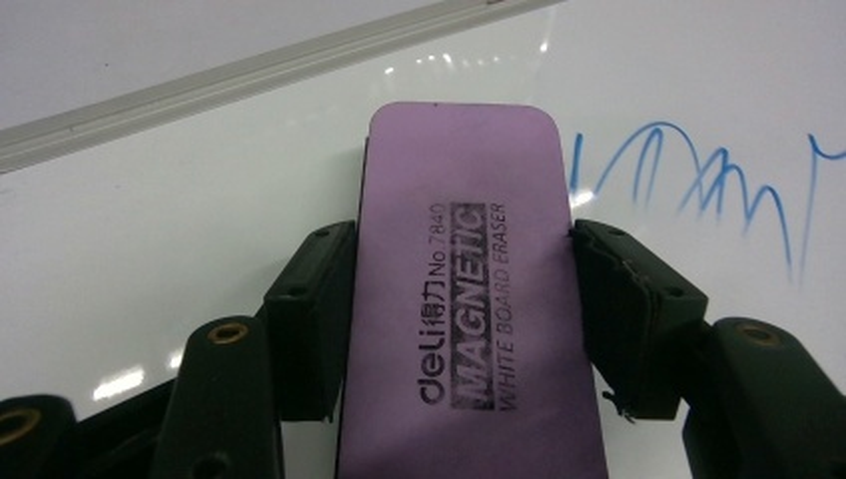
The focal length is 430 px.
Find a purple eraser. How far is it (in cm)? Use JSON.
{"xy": [471, 394], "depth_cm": 7.7}
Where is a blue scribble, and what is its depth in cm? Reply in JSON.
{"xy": [707, 192], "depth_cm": 14.1}
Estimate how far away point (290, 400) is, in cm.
7.4
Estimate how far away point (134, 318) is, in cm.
11.9
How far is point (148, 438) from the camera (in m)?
0.06
